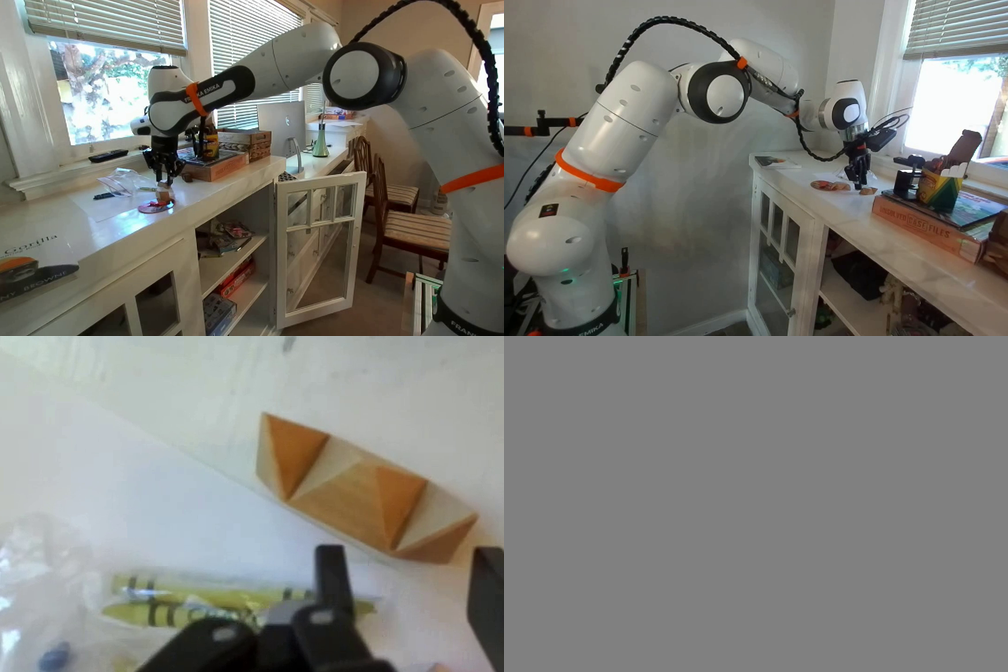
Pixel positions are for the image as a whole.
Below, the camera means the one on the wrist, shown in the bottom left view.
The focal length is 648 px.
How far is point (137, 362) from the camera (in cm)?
20.6
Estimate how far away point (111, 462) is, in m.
0.214
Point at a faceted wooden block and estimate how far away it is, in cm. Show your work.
Pixel: (366, 494)
Edge pixels: (257, 447), (460, 543)
Apparent size = √((460 − 257)² + (543 − 447)²) = 225 px
Physical size ≈ 6.2 cm
Depth = focal length × physical size / apparent size = 648 × 6.2 / 225 = 17.9 cm
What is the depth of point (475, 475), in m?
0.185
